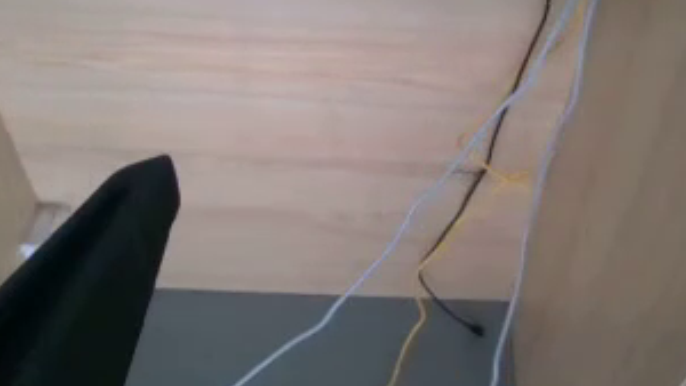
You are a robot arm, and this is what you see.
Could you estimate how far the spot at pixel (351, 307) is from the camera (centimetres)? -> 124.4 cm, roughly.
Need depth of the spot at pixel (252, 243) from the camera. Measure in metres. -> It's roughly 1.198 m from the lens.
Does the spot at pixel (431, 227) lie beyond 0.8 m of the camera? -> yes
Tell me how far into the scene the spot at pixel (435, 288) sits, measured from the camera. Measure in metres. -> I'd say 1.249 m.
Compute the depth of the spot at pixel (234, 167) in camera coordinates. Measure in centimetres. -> The spot at pixel (234, 167) sits about 107.5 cm away.
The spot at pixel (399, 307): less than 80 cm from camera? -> no
